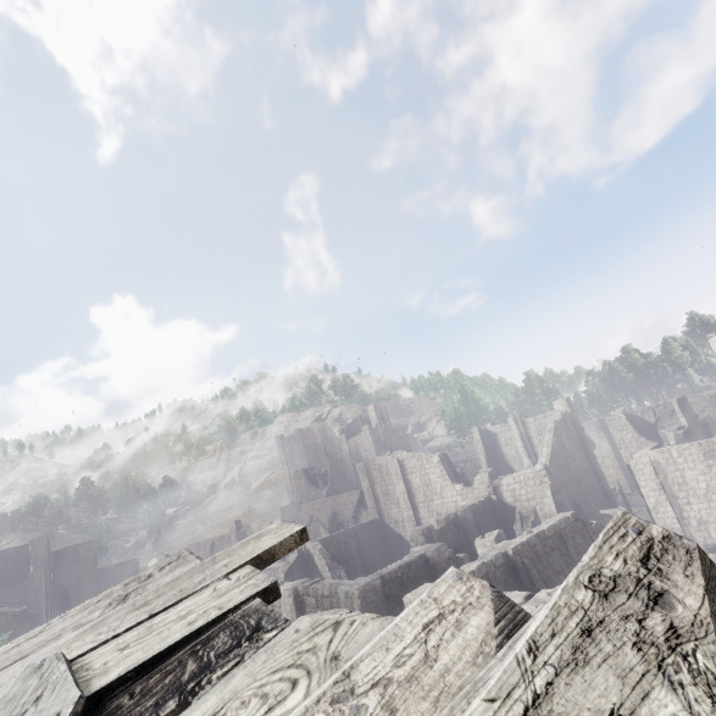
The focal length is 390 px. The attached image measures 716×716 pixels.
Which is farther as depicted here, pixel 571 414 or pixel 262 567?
pixel 571 414

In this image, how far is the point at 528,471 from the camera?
30722 mm

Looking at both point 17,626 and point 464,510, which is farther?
point 17,626

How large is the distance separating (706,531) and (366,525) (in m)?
27.0

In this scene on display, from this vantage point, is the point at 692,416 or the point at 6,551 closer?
the point at 692,416

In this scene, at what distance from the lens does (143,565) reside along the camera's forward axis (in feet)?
253

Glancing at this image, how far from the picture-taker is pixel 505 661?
1.44 m

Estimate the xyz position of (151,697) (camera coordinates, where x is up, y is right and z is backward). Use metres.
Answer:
(-1.93, -1.16, -2.15)

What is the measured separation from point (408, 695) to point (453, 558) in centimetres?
2042

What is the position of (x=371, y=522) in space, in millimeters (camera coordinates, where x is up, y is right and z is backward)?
(-17705, 1366, -41160)

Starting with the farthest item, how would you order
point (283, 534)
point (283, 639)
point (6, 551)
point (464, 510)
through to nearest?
point (6, 551)
point (464, 510)
point (283, 534)
point (283, 639)

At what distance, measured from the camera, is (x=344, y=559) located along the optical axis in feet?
122

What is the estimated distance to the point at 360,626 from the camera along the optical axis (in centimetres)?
218

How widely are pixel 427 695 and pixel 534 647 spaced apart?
1.93 ft

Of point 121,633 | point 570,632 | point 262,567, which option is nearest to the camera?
point 570,632

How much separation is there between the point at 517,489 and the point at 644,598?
33595 millimetres

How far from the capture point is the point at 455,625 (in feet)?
6.75

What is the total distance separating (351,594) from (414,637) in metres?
15.6

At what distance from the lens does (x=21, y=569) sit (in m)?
51.6

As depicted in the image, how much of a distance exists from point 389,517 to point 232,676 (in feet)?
138

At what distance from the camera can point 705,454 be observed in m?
25.2

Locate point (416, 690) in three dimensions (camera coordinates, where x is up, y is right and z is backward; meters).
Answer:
(-1.49, 0.26, -1.72)

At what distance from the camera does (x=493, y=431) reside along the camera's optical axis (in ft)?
141
